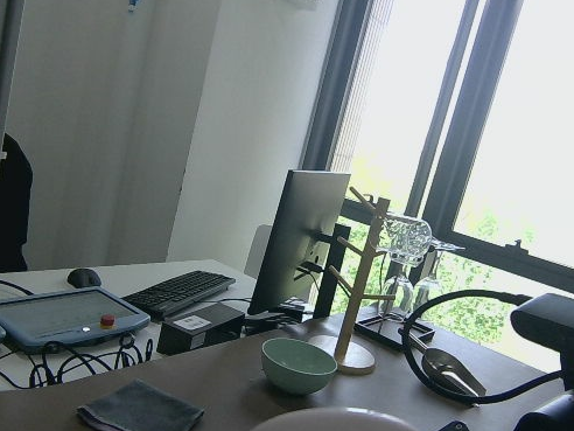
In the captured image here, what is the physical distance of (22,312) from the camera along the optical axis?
1.125 m

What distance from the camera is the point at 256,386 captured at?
892mm

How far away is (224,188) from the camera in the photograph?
2.739 meters

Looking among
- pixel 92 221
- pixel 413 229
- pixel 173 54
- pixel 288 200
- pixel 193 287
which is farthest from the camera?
pixel 92 221

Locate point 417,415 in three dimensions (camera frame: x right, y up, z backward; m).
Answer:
(0.225, -0.345, -0.921)

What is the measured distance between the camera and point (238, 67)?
8.411 feet

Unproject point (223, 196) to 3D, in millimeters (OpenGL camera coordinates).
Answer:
(-321, 94, -2758)

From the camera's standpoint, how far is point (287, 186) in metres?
1.083

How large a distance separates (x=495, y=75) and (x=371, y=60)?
2.559 feet

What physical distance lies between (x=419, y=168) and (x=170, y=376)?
0.931 meters

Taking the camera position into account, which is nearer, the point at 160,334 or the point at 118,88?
the point at 160,334

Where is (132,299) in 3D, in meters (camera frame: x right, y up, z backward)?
(-0.385, -0.210, -1.352)

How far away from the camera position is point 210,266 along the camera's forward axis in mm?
1857

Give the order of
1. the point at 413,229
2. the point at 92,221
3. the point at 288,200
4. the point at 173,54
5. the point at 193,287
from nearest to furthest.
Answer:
the point at 413,229 < the point at 288,200 < the point at 193,287 < the point at 173,54 < the point at 92,221

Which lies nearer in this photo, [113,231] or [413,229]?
[413,229]

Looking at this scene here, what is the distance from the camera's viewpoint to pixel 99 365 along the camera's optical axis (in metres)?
1.023

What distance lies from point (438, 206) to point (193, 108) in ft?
4.375

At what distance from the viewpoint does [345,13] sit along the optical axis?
3074mm

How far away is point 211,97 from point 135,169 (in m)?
0.504

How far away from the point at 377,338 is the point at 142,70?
6.024 ft

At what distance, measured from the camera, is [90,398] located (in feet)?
2.426

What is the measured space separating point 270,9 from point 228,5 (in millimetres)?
287
